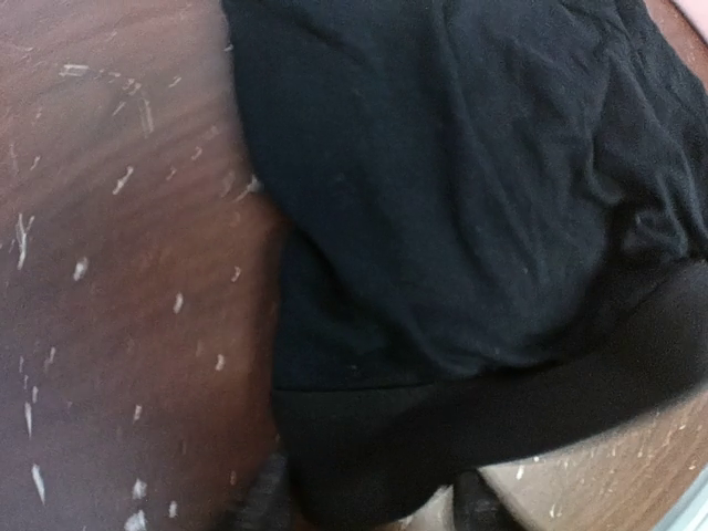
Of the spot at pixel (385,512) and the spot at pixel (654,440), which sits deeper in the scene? the spot at pixel (654,440)
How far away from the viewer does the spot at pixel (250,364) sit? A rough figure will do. 96 millimeters
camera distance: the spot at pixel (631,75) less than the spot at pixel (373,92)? no
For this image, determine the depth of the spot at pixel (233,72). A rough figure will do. 103 millimeters
